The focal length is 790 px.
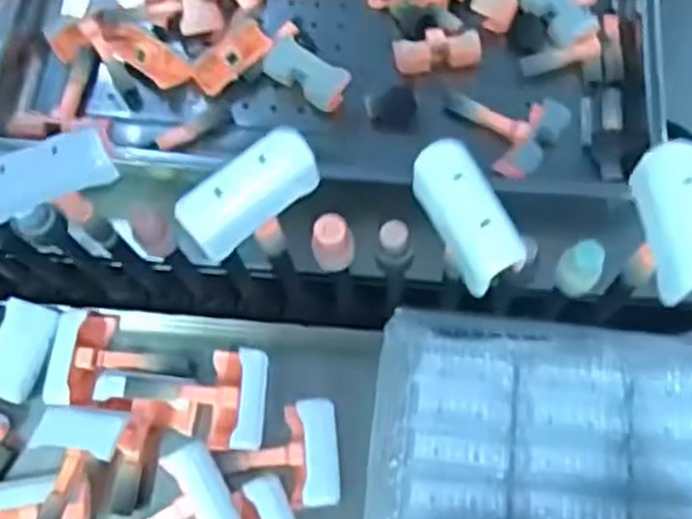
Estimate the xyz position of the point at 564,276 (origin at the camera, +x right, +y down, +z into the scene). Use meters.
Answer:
(0.132, 0.010, 0.474)

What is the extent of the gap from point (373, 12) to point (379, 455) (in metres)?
0.428

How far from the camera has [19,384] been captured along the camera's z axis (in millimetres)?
632

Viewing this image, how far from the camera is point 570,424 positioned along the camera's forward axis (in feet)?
1.872

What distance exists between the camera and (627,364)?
0.571 metres

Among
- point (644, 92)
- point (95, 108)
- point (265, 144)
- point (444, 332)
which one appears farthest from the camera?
point (95, 108)

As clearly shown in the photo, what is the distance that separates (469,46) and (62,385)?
1.500 feet

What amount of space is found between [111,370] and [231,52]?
299mm

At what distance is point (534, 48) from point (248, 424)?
1.411ft

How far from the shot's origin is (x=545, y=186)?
0.660m

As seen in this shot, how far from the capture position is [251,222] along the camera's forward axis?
0.426 m

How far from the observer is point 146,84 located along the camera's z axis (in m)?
0.734

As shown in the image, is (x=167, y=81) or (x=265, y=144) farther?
(x=167, y=81)

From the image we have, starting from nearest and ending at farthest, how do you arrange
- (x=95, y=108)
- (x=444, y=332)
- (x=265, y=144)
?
(x=265, y=144)
(x=444, y=332)
(x=95, y=108)

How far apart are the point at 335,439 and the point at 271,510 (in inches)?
2.66

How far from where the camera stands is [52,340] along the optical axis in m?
0.640

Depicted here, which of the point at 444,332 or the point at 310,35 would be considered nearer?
the point at 444,332

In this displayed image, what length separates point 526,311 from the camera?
583 mm

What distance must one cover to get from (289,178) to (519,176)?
0.989 feet

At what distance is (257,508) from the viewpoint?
0.575m

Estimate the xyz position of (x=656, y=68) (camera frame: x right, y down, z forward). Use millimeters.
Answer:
(267, -165, 667)

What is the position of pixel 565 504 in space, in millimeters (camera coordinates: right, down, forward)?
(153, 170, 550)

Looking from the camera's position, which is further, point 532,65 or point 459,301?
point 532,65
